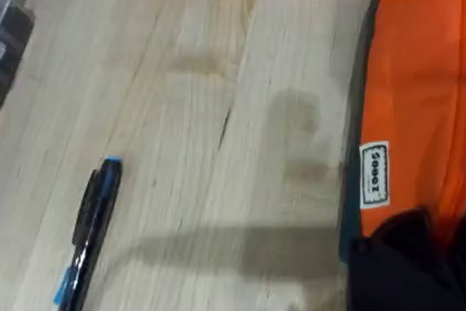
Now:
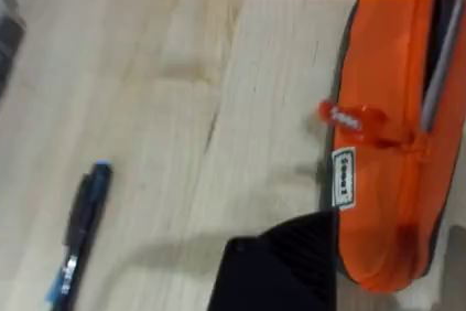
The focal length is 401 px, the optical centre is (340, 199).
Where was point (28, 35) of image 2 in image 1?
[36, 26]
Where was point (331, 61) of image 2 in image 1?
[349, 53]
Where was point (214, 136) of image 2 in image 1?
[228, 130]
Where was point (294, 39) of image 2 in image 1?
[311, 30]
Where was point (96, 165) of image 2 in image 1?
[106, 162]
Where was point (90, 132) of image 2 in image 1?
[100, 127]
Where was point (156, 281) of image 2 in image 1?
[169, 282]
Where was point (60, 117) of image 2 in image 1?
[68, 111]
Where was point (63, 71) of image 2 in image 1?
[72, 63]
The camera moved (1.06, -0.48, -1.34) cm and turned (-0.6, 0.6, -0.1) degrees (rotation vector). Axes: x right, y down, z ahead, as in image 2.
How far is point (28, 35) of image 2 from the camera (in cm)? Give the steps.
Same point in image 1: (36, 26)
Lens distortion: small
Without the rotation = (36, 26) rotated by (0.6, -0.6, 0.1) degrees = (28, 19)
Parallax in y = 19 - 35 = -16 px
Pixels from centre = 19 - 199 = -180 px
Depth = (focal length * move down - pixels from centre * move ahead) / parallax = (401 * (-0.48) - (-180) * (-1.34)) / (-16) = (-192.48 - 241.2) / (-16) = -433.68 / (-16) = 27.1 cm
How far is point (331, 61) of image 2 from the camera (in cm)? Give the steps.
Same point in image 1: (349, 53)
Lens distortion: small
Without the rotation = (349, 53) rotated by (0.6, -0.6, 0.1) degrees = (345, 48)
Parallax in x = 345 - 331 = 14 px
Pixels from centre = 345 - 340 = 5 px
Depth = (focal length * move right - pixels from centre * move ahead) / parallax = (401 * 1.06 - 5 * (-1.34)) / 14 = (425.06 - (-6.7)) / 14 = 431.76 / 14 = 30.8 cm
